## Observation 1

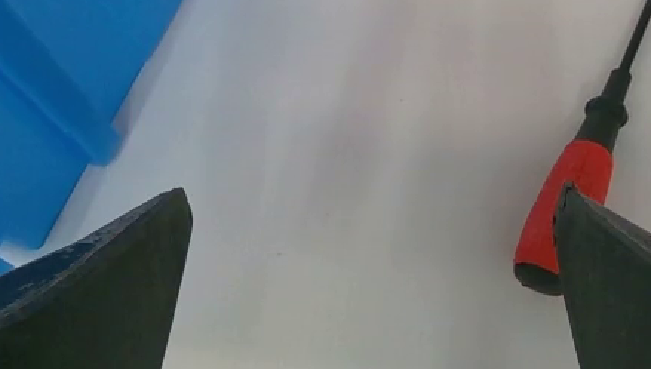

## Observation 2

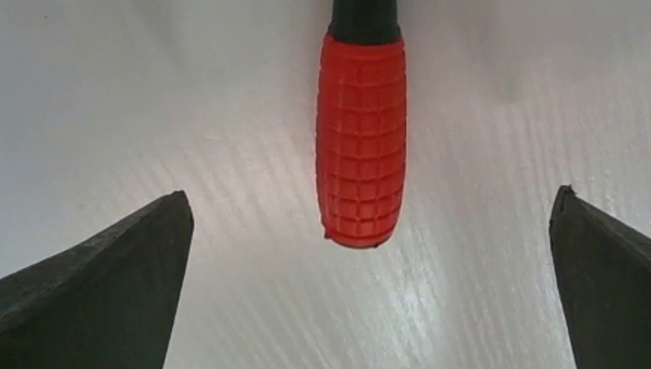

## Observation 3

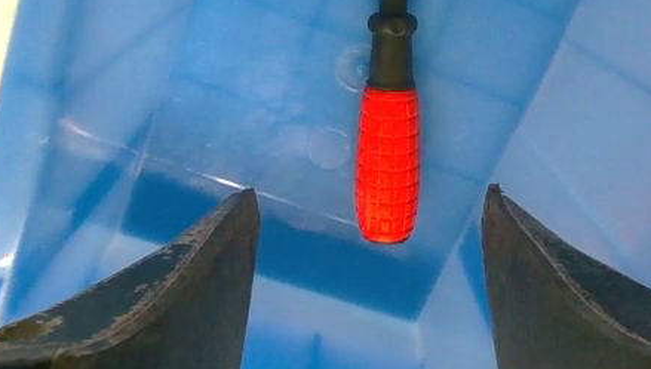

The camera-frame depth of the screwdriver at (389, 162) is 9 inches.
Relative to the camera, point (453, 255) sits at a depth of 10 inches.
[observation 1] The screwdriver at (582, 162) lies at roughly 9 inches from the camera.
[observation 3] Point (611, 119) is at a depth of 7 inches.
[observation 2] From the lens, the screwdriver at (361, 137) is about 6 inches away.
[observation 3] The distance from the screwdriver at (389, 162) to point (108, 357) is 6 inches.
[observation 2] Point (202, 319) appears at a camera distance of 9 inches.
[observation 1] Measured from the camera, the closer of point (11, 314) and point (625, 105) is point (11, 314).
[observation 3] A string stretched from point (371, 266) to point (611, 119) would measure 5 inches.
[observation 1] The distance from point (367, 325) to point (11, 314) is 6 inches.
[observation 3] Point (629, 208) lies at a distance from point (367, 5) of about 4 inches.
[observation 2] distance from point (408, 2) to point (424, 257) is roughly 3 inches
